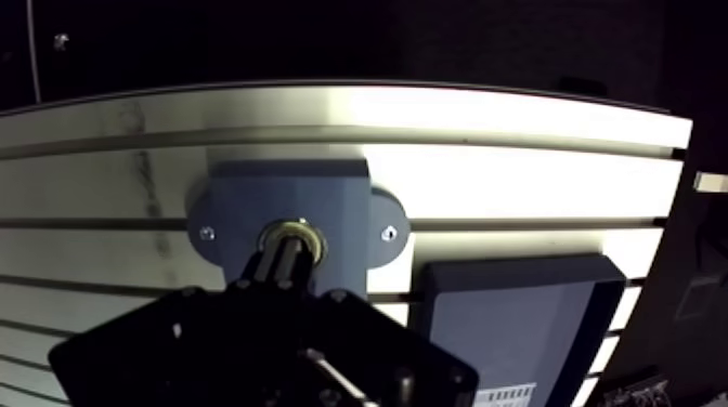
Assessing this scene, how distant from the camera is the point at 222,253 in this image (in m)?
0.20

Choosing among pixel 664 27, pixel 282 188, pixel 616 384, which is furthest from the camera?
pixel 616 384

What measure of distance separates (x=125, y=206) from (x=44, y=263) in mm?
96

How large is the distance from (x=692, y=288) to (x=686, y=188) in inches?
24.58

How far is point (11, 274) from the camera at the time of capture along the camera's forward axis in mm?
232

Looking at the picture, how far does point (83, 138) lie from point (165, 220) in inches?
2.72

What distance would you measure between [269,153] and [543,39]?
113.6cm

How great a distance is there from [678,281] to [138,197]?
2.10 m

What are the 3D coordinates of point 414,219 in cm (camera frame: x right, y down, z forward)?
(3.0, 0.2, 23.1)

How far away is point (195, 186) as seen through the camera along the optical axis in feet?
0.69

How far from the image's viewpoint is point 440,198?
0.714 ft

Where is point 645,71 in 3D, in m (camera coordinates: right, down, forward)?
(0.956, -0.479, 1.089)

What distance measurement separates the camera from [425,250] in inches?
9.16

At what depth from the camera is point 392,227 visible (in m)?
0.21

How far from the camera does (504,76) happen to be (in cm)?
103.6

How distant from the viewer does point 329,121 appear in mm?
198

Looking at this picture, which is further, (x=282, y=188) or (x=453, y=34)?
(x=453, y=34)

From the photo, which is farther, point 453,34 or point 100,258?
point 453,34

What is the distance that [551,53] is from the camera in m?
1.07

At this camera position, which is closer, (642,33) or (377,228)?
(377,228)

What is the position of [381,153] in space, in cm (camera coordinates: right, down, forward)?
(1.1, -3.1, 20.6)

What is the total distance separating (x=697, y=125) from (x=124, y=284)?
176.3 centimetres

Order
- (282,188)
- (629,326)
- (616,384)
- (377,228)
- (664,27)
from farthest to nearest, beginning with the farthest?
(616,384)
(629,326)
(664,27)
(377,228)
(282,188)
